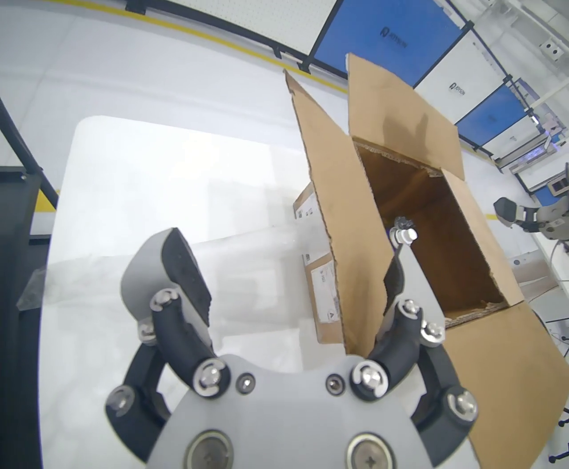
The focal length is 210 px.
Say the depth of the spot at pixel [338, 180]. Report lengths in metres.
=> ~0.177 m
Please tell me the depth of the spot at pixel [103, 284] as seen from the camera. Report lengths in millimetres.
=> ~222 mm
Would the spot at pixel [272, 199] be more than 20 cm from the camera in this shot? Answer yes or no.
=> yes
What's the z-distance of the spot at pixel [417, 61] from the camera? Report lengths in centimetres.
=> ~226.1 cm
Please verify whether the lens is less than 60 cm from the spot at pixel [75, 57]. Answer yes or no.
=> no
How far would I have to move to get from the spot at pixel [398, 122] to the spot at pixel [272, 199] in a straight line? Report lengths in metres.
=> ~0.229 m
